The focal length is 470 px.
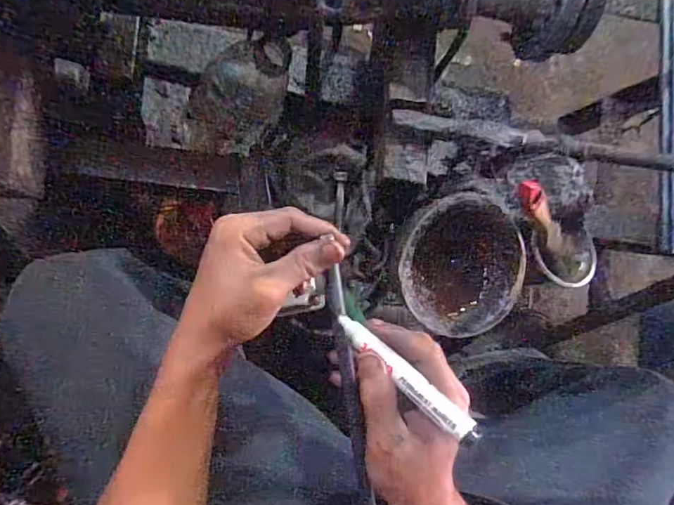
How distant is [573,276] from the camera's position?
1.562ft

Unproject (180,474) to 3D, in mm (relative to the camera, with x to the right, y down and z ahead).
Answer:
(-110, 157, 318)

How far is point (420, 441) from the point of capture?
289 mm

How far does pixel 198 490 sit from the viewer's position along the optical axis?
33.1 centimetres

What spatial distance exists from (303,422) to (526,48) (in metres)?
0.382

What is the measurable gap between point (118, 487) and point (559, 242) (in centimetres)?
43.0

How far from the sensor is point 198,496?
331 mm

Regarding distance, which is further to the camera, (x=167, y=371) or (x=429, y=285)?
(x=429, y=285)

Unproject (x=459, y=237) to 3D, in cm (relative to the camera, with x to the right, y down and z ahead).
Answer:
(11.6, -1.1, 44.6)

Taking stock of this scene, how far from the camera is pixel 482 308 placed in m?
0.450

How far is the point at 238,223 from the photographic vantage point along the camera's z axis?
32.4 cm

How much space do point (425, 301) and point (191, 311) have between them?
223mm

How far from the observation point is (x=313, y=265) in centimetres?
32.4

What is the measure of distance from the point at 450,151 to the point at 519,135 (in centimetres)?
6.0

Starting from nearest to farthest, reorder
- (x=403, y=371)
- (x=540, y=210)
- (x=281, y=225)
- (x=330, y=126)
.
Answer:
1. (x=403, y=371)
2. (x=281, y=225)
3. (x=540, y=210)
4. (x=330, y=126)

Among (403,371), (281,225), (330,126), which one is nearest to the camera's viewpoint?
(403,371)

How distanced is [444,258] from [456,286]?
0.032 metres

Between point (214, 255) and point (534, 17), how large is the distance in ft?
1.073

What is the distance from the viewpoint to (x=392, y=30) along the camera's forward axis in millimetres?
399

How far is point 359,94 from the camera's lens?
423mm

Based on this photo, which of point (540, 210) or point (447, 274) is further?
point (447, 274)

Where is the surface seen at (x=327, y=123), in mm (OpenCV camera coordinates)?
(-8, -110, 436)

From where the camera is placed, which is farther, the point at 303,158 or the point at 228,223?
the point at 303,158
